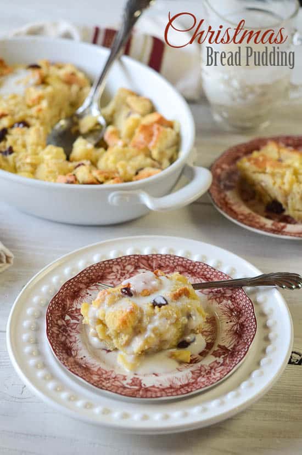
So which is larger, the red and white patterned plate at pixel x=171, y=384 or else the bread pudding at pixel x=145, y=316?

the red and white patterned plate

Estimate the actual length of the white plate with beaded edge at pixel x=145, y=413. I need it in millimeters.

223 mm

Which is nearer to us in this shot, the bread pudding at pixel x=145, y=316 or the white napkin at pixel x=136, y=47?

the bread pudding

